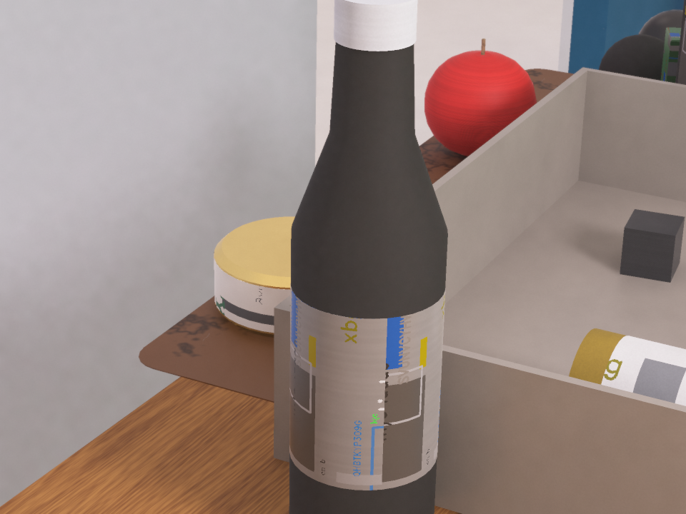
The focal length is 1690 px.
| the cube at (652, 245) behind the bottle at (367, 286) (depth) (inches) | 11.6 |
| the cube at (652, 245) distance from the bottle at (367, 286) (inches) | 13.2 |
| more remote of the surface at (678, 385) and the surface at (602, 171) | surface at (602, 171) |
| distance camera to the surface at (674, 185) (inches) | 40.3 |
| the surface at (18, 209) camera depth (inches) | 46.0 |
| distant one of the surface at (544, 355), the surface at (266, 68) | surface at (266, 68) |
